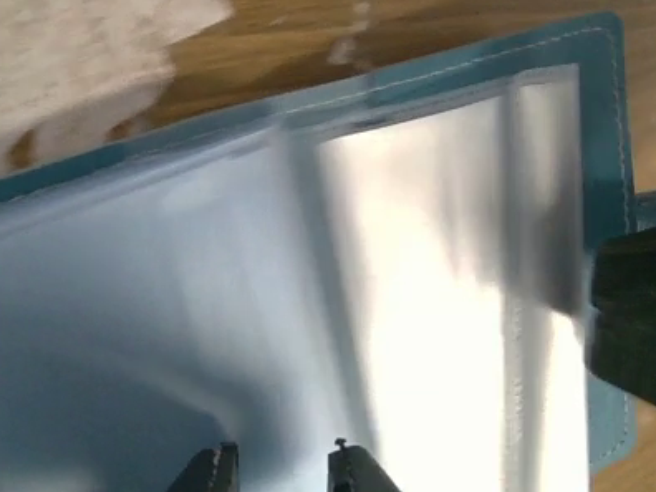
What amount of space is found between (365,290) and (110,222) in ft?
0.153

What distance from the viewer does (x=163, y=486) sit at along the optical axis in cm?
9.6

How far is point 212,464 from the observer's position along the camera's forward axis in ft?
0.281

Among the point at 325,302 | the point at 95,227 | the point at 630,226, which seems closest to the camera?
the point at 95,227

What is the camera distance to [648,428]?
0.209 metres

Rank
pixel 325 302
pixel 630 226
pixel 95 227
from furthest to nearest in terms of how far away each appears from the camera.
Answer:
pixel 630 226 → pixel 325 302 → pixel 95 227

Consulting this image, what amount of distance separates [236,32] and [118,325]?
49mm

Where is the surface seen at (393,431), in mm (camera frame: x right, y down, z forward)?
(12, 34, 121)

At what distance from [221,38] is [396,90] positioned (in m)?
0.030

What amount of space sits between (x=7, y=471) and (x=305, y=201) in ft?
0.192

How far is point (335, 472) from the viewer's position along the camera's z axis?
86 mm

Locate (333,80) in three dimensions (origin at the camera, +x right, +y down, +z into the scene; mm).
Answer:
(1, -29, 114)

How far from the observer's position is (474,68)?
11.4 cm

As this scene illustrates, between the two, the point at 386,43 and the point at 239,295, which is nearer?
the point at 239,295

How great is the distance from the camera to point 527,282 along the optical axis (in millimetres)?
124

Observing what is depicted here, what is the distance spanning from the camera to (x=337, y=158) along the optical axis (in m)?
0.107

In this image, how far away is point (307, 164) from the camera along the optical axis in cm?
10.4

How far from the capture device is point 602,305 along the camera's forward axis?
0.107m

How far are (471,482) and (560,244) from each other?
0.166 ft

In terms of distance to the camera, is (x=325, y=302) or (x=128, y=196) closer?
(x=128, y=196)

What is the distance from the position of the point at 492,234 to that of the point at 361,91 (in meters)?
0.036

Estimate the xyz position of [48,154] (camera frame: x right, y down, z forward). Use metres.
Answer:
(-0.039, -0.013, 0.087)

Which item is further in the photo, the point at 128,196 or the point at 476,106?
the point at 476,106
